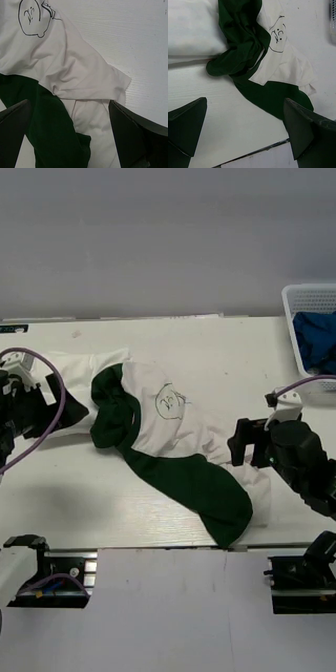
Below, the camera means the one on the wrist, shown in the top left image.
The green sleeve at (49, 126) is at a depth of 26.9cm.
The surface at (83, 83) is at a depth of 29.4cm.
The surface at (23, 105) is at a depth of 12.8cm.
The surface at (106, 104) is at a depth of 30.0cm.
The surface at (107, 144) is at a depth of 29.6cm.
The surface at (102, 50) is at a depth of 34.1cm.
